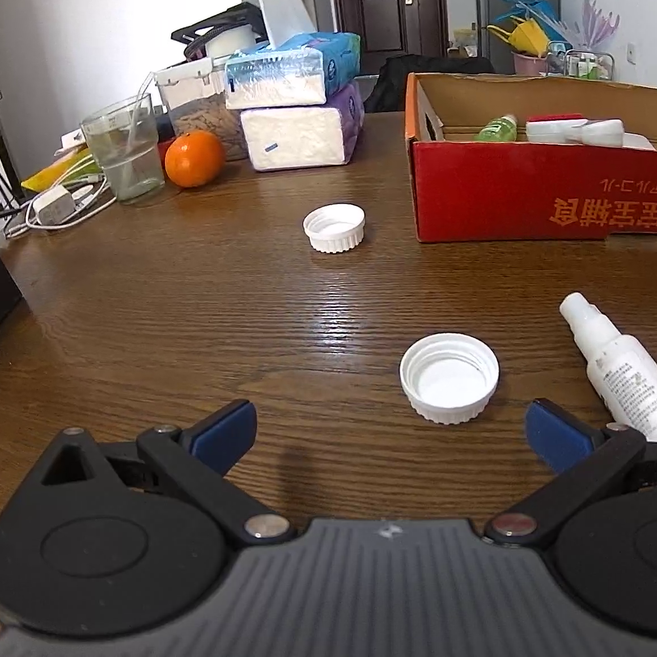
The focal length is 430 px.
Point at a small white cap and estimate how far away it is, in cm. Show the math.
Location: (335, 227)
Endpoints: (302, 229), (364, 229)
Span in pixels = 364 − 302 = 62 px
Actual span ≈ 4.2 cm
Distance from the camera = focal length × actual span / span in pixels = 430 × 4.2 / 62 = 29.1 cm
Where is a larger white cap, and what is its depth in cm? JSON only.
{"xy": [450, 377], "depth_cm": 17.8}
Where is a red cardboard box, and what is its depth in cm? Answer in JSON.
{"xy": [593, 193], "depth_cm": 24.0}
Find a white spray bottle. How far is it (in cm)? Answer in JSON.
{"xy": [627, 371], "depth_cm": 15.2}
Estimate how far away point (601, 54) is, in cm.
151.8
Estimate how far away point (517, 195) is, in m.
0.246
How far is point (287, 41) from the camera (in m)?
0.335
